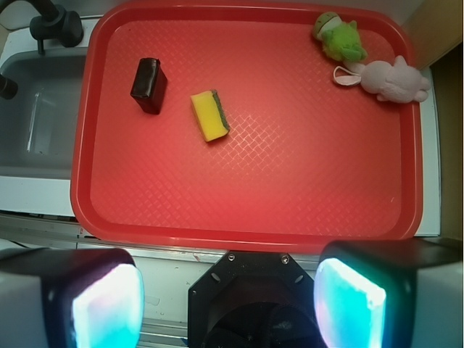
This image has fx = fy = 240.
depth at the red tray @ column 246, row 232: 28 cm.
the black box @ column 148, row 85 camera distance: 27 cm.
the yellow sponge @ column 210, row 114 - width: 3 cm.
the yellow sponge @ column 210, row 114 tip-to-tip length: 6 cm.
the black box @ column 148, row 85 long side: 6 cm.
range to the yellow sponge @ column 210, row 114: 27 cm.
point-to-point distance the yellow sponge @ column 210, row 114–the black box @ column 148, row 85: 8 cm.
